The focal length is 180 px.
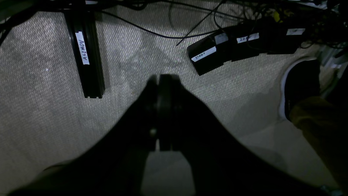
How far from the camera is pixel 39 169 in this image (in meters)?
0.826

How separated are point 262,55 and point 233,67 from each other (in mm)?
106

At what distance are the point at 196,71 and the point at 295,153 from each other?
822 millimetres

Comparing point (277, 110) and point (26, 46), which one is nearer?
point (26, 46)

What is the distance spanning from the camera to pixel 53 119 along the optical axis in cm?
67.0

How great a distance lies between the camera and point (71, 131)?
28.06 inches

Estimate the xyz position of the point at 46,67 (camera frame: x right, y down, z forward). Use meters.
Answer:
(-0.387, -0.092, 0.551)

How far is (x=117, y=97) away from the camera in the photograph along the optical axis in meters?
0.642

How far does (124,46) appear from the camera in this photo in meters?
0.541

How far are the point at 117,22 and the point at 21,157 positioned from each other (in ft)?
2.365

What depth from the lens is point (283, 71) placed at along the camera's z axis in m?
0.650

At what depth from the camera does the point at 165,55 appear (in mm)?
571

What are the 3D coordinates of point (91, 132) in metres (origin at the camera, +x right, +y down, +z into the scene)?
(-0.330, 0.138, 0.727)

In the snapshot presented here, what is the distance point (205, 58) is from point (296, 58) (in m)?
0.345

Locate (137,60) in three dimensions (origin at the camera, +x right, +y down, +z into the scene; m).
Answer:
(-0.114, -0.121, 0.570)

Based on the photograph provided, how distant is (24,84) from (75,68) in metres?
0.175

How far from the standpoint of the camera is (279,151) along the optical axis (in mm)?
968

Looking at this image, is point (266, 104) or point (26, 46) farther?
point (266, 104)

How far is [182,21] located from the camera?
20.42 inches

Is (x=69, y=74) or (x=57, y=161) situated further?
(x=57, y=161)

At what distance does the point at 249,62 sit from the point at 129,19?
416 mm
